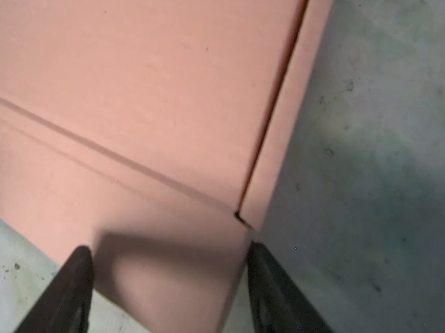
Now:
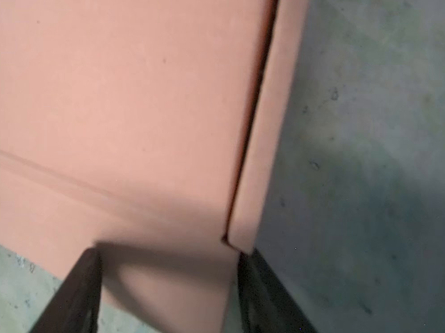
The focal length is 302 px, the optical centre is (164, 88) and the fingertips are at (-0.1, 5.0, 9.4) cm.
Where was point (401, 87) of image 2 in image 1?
[414, 80]
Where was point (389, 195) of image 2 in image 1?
[400, 181]
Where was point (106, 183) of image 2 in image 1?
[134, 154]
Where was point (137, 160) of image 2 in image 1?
[166, 137]
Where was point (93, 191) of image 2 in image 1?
[119, 162]
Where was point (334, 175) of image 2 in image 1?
[348, 161]
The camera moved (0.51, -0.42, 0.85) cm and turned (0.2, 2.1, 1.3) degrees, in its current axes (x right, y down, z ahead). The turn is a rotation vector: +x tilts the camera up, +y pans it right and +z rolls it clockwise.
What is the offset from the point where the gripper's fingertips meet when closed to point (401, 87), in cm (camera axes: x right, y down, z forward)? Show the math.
Match in image 1: (414, 80)
Lens distortion: small
Corrected for the turn = (414, 80) rotated by (-0.2, -2.1, -1.3) degrees = (396, 76)
Parallax in y = 76 - 87 = -11 px
Pixels from centre = 76 - 88 = -12 px
Depth = (focal length * move down - pixels from centre * move ahead) / parallax = (302 * (-0.42) - (-12) * 0.85) / (-11) = (-126.84 - (-10.2)) / (-11) = -116.64 / (-11) = 10.6 cm
Right of the camera = (x - centre x) * depth / focal length = (401 - 164) * 10.6 / 302 = 8.3 cm
Down from the camera = (y - centre y) * depth / focal length = (87 - 88) * 10.6 / 302 = 0.0 cm
From the fingertips = (right, down, depth) - fingertips = (8.3, 0.0, 10.6) - (-0.1, 5.0, 9.4) = (8.4, -5.0, 1.2) cm
Is that point where the fingertips would close? no
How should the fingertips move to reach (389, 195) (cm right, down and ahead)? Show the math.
Match in image 1: (400, 181)
Lens distortion: small
Corrected for the turn = (400, 181) rotated by (-0.2, -2.1, -1.3) degrees = (385, 174)
Parallax in y = 174 - 195 = -21 px
Pixels from centre = 174 - 88 = 86 px
Depth = (focal length * move down - pixels from centre * move ahead) / parallax = (302 * (-0.42) - 86 * 0.85) / (-21) = (-126.84 - 73.1) / (-21) = -199.94 / (-21) = 9.5 cm
Right of the camera: about 7.1 cm
Down from the camera: about 3.1 cm
From the fingertips = (right, down, depth) - fingertips = (7.1, 3.1, 9.5) - (-0.1, 5.0, 9.4) = (7.2, -1.9, 0.1) cm
Is that point where the fingertips would close? no
